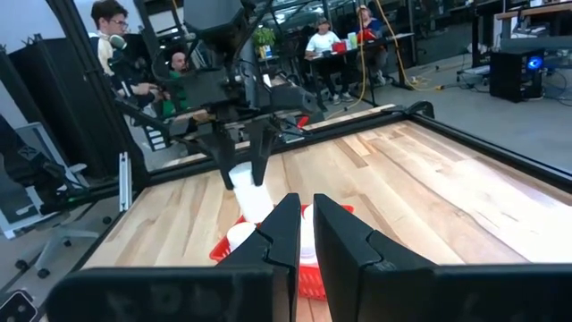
the point at (527, 77) vs the point at (423, 139) nearer	The point at (423, 139)
range to the point at (310, 95)	0.34 metres
the point at (199, 15) or the point at (542, 83) farther away	The point at (542, 83)
farther from camera (the point at (50, 66) vs the point at (525, 36))	The point at (525, 36)
3D distance between the point at (527, 77) and the point at (542, 83)	0.23 metres
range the point at (423, 139) to the point at (525, 36)	3.76 metres
